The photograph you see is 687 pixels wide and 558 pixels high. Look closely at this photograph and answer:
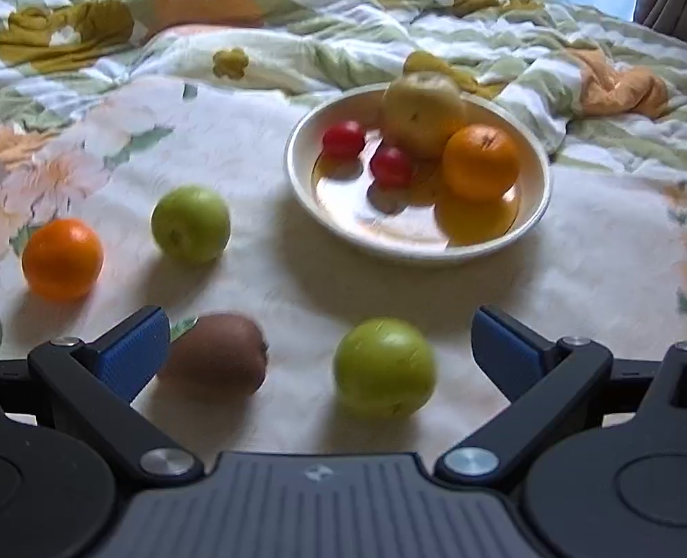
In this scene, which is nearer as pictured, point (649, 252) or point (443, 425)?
point (443, 425)

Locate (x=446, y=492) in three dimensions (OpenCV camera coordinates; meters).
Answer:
(0.012, 0.026, 0.057)

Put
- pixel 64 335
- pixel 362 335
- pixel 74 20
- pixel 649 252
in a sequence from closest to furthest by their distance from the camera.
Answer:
1. pixel 362 335
2. pixel 64 335
3. pixel 649 252
4. pixel 74 20

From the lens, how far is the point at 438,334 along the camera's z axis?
1.011 ft

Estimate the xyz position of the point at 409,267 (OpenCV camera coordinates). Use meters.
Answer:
(0.043, -0.007, 0.338)

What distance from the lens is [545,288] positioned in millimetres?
330

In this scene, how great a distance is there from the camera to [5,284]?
0.32 meters

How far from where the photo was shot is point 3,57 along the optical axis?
2.602 ft

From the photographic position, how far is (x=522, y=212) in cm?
35.0

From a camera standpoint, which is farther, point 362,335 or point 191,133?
point 191,133

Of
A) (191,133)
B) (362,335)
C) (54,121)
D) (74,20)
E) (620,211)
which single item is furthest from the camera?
(74,20)

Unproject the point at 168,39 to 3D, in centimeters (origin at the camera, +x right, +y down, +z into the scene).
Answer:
(-32.3, -43.3, 83.9)

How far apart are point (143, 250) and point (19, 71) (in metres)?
0.77

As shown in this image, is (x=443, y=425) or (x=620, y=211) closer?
(x=443, y=425)

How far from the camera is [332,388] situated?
11.19 inches

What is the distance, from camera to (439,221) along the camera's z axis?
1.178 ft

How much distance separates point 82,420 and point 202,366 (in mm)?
190

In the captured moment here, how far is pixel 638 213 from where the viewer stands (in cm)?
37.5

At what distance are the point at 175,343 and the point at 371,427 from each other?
112 mm

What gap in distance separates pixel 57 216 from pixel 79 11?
31.65 inches

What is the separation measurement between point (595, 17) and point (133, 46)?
41.92 inches

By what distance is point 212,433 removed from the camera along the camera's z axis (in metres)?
0.26

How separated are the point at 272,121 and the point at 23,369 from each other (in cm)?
39.5
